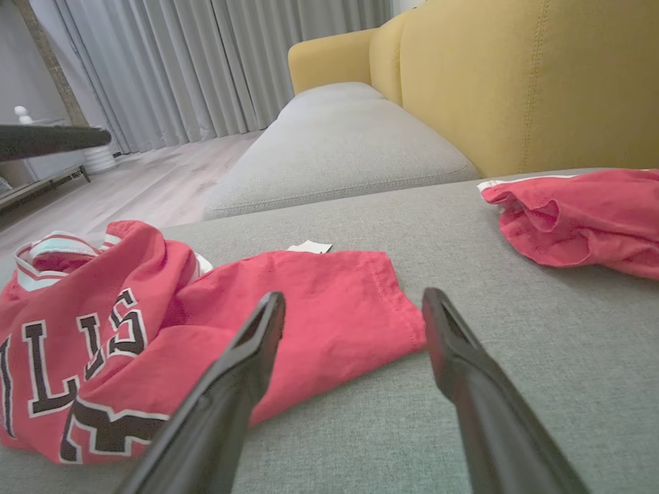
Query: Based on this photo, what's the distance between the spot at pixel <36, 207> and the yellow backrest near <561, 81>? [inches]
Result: 120.1 inches.
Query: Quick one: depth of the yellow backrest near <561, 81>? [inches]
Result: 19.2 inches.
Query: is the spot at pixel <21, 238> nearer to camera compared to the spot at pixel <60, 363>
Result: No.
